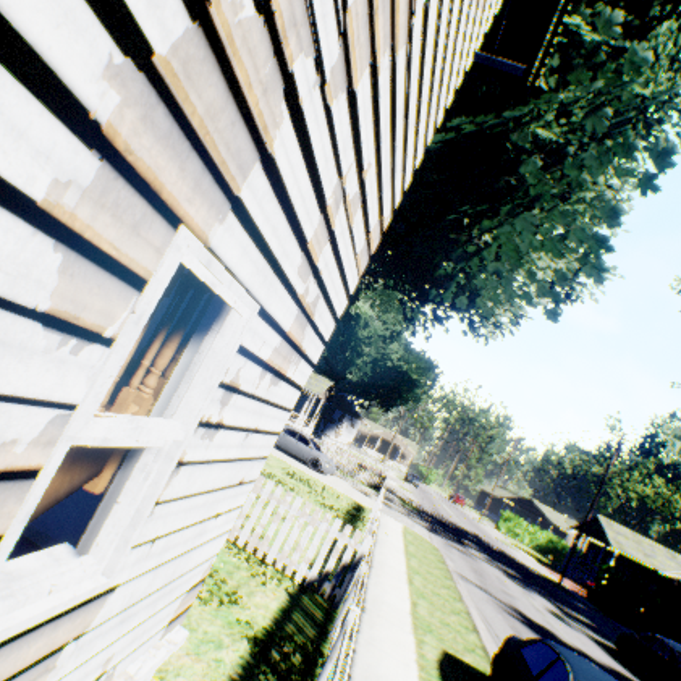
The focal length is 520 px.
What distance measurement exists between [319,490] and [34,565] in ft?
73.0

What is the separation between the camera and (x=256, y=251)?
2.41 meters

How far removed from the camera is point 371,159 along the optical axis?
3.50 m

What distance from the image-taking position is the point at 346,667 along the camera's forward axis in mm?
4685

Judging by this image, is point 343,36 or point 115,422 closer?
point 115,422

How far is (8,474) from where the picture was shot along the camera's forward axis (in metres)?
1.47

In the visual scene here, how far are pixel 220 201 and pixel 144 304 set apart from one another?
0.49 meters

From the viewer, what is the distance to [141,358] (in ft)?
15.6

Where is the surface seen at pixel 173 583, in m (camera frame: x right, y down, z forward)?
(-1.19, 1.71, 3.61)

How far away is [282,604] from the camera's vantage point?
8899mm

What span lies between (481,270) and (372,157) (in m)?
16.1

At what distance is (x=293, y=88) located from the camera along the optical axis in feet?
6.73

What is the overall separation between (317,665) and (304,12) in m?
8.07

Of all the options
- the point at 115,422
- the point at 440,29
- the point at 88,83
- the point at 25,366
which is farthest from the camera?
the point at 440,29

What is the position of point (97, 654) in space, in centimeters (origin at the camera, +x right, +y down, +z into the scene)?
(-136, 174, 282)

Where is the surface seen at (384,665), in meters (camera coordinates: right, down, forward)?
(0.68, 5.22, 8.36)

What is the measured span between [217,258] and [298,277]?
3.65 feet

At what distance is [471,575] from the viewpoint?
22591mm

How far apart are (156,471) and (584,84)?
10434 millimetres

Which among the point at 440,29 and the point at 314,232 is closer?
the point at 314,232

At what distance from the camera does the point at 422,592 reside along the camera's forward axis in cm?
1444

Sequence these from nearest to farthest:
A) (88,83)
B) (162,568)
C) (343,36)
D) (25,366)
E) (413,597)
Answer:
(88,83) < (25,366) < (343,36) < (162,568) < (413,597)

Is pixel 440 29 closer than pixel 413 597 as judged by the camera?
Yes
